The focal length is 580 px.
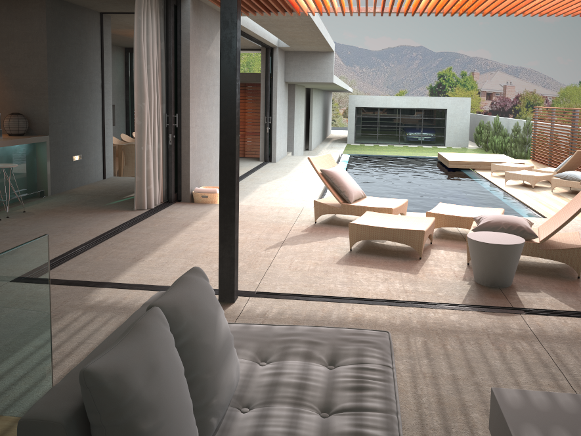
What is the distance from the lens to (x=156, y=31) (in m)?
7.81

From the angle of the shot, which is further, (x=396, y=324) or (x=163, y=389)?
(x=396, y=324)

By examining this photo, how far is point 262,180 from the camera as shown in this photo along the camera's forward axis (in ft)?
42.5

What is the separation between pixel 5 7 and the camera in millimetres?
8282

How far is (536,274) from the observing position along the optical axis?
5352 millimetres

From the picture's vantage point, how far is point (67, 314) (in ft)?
13.6

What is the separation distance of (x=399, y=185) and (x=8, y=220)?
26.8ft

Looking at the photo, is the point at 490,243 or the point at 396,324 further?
the point at 490,243

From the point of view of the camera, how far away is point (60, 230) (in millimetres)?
6554

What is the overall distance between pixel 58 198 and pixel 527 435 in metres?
7.62

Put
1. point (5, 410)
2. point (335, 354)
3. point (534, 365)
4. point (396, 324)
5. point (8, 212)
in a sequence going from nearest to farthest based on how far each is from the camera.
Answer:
point (5, 410) → point (335, 354) → point (534, 365) → point (396, 324) → point (8, 212)

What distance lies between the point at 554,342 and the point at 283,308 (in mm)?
1823

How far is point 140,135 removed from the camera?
761 cm

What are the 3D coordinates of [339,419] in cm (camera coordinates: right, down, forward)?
(18, 71, 214)

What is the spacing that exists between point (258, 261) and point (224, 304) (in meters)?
1.25

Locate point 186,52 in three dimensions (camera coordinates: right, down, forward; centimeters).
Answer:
(-148, -234, 808)

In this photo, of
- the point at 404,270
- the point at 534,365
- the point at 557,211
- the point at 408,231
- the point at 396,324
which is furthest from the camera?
the point at 557,211

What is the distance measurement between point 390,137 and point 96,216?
89.5 ft

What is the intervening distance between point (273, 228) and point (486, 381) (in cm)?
398

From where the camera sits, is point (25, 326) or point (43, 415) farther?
point (25, 326)

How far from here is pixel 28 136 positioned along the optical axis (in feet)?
27.5

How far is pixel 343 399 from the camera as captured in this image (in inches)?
89.4

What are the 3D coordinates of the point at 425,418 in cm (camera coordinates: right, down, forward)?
(66, 97, 291)
